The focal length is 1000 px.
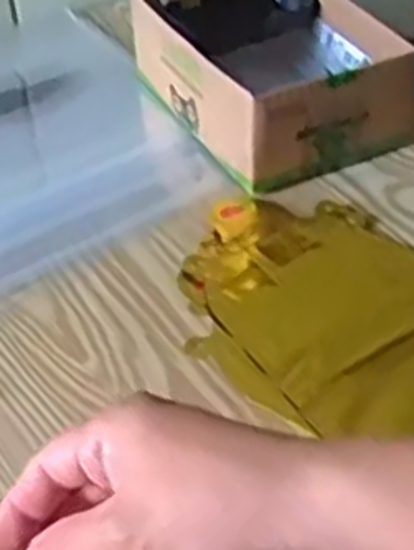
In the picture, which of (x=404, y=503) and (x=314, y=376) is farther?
(x=314, y=376)

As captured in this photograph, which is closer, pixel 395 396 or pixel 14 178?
pixel 395 396

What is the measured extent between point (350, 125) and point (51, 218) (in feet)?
0.652

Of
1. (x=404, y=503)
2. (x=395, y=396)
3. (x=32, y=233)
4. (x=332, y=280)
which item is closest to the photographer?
(x=404, y=503)

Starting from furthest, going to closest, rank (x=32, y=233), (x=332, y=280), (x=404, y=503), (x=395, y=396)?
(x=32, y=233) → (x=332, y=280) → (x=395, y=396) → (x=404, y=503)

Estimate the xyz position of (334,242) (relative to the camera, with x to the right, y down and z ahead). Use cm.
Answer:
(7.4, -1.9, 57.9)

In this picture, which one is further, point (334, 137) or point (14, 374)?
point (334, 137)

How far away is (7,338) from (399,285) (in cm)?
21.8

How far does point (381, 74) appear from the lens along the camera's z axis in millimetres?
612

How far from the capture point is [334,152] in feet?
2.120

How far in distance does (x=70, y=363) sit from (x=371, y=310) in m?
0.165

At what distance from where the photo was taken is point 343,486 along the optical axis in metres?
0.304

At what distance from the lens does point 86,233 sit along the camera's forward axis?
0.621m

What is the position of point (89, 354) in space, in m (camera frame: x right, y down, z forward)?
(-0.063, 0.043, 0.535)

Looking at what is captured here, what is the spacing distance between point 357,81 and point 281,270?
0.131 meters

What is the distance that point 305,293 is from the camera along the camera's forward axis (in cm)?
54.7

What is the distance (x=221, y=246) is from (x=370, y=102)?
134 mm

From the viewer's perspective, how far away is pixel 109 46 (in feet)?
2.643

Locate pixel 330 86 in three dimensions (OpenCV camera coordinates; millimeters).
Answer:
(74, -113, 597)

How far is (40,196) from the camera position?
66.1 cm

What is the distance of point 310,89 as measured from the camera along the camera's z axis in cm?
59.6

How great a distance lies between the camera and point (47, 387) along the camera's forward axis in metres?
0.515

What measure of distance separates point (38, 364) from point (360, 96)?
256 mm
